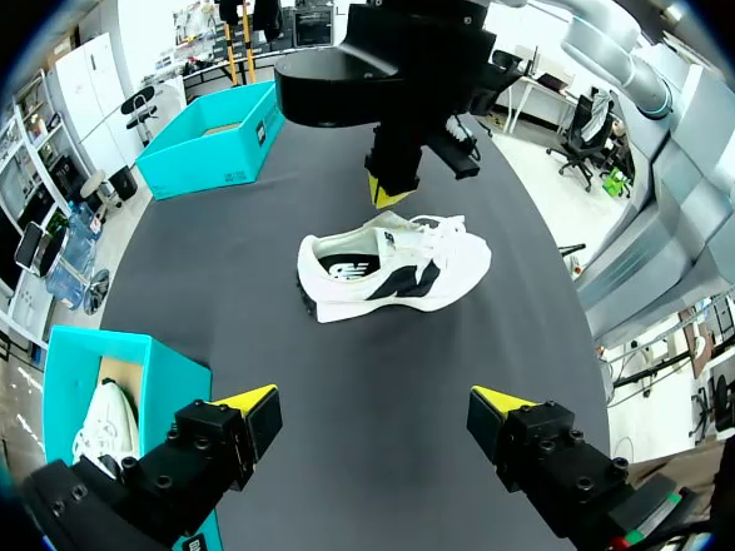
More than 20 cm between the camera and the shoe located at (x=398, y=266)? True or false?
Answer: true
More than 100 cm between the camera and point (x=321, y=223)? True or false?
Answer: false
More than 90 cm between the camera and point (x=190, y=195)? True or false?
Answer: false
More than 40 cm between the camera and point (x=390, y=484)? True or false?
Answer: false
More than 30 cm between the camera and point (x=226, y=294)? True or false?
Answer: true
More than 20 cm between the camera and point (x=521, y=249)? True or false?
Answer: true
